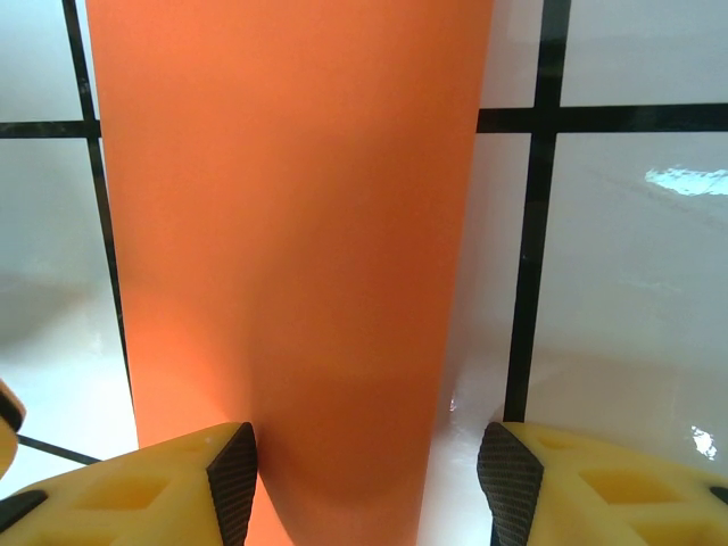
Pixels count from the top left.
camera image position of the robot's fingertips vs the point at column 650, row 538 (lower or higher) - Higher.
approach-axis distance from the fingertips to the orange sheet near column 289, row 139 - 0.017 metres.
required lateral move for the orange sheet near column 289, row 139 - Left.
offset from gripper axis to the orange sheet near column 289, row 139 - Left 0.016 metres, up 0.058 metres.
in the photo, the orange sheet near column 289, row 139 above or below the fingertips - Above.
